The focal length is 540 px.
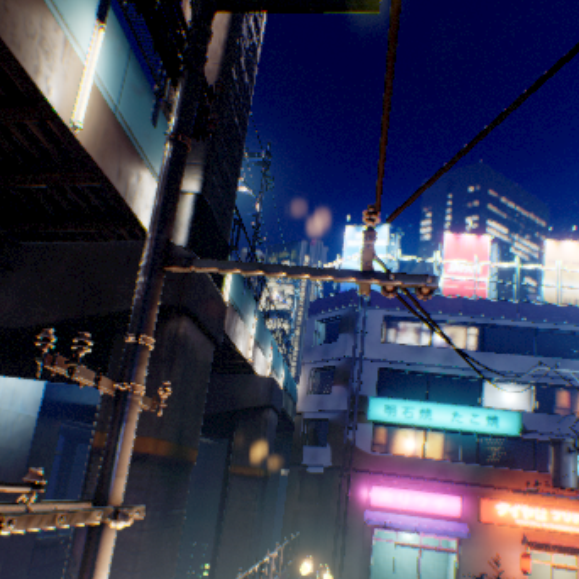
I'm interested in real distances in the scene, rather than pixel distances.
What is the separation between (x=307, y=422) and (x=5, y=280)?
21.8 meters

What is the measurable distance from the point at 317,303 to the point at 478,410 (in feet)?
36.8

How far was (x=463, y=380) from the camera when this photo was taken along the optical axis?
29.3 meters

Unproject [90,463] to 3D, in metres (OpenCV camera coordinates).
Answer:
(-4.50, 3.99, 11.83)

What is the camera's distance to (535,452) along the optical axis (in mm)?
27488

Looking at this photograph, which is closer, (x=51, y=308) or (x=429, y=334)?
(x=51, y=308)

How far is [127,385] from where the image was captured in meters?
4.10

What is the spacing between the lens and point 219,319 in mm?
14595

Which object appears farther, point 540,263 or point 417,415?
point 540,263

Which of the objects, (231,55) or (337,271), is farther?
(231,55)

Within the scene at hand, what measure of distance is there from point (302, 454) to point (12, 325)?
69.9 feet

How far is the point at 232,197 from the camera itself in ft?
51.7

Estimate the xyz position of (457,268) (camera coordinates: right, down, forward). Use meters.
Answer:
(10.06, -1.01, 32.86)

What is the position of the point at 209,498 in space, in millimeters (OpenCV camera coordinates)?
(-8328, 21919, 53793)

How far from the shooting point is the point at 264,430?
24334 mm

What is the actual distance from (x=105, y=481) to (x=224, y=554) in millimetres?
21390

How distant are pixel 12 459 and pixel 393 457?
17.9m

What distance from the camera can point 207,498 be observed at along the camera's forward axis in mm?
53821

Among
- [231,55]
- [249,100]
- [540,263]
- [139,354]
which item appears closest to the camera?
[139,354]

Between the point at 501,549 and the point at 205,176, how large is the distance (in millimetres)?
23464

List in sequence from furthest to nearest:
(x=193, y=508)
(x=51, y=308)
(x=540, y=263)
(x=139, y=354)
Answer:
(x=193, y=508)
(x=540, y=263)
(x=51, y=308)
(x=139, y=354)

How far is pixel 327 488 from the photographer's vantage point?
2750 centimetres

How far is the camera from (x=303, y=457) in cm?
2970
